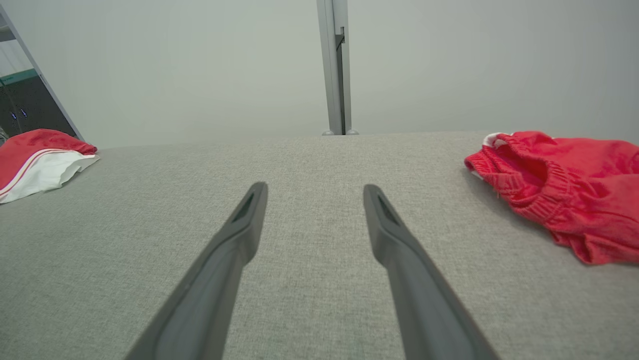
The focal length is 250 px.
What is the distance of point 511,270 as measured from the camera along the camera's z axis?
0.559 feet

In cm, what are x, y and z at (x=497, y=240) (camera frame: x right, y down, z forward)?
(14.4, 5.2, 19.2)

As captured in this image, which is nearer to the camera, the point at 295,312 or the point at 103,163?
the point at 295,312

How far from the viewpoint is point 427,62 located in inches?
22.15

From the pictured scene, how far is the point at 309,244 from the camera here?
0.209 metres

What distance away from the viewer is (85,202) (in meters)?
0.313

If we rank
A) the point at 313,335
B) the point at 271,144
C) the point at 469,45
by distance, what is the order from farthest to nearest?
the point at 469,45 > the point at 271,144 > the point at 313,335

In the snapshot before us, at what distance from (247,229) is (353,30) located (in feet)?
1.973

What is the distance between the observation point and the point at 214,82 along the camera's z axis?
26.99 inches

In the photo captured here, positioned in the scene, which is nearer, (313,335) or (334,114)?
(313,335)

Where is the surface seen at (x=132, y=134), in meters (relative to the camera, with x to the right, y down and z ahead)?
(-0.653, -0.148, 0.844)

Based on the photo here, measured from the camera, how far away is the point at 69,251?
0.238 metres

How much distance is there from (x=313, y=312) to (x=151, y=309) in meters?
0.122

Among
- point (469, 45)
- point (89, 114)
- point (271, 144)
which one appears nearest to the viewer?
point (271, 144)

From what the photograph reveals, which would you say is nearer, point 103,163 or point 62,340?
point 62,340

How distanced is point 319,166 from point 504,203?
7.83 inches

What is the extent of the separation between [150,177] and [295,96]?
427 millimetres

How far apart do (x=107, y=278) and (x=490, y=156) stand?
14.96 inches

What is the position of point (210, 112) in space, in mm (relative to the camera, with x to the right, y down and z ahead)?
(-326, -195, 740)

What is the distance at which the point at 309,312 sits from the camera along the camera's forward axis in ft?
0.537

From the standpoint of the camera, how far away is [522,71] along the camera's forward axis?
1.747 ft

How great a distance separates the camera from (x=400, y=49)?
1.835 ft

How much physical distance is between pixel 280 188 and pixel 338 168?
7.7cm
